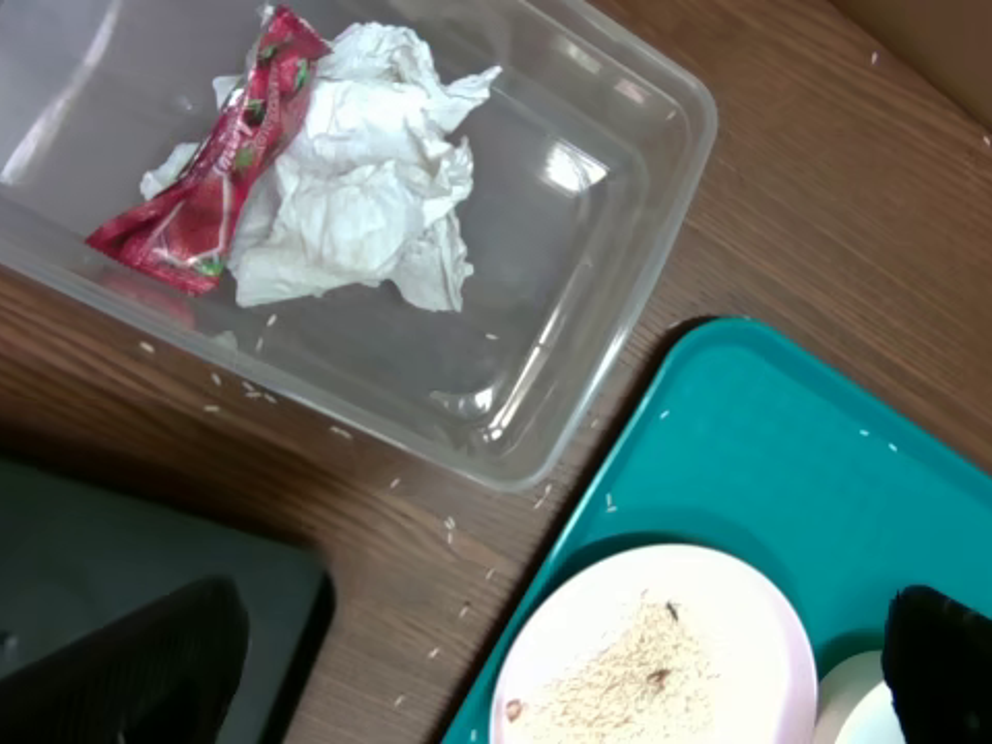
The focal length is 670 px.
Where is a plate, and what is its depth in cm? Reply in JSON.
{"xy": [649, 652], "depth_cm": 37.4}
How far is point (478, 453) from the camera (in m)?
0.358
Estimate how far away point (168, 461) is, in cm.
32.6
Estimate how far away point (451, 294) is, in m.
0.341
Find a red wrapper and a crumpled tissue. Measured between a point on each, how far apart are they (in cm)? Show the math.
Red wrapper: at (195, 197), depth: about 28.2 cm
Crumpled tissue: at (360, 176), depth: about 30.0 cm
Offset in the image plane: about 6.6 cm
Depth offset = 30.0 - 28.2 = 1.8 cm
Total distance = sqrt(offset in the image plane^2 + depth offset^2) = sqrt(6.6^2 + 1.8^2) = 6.8 cm
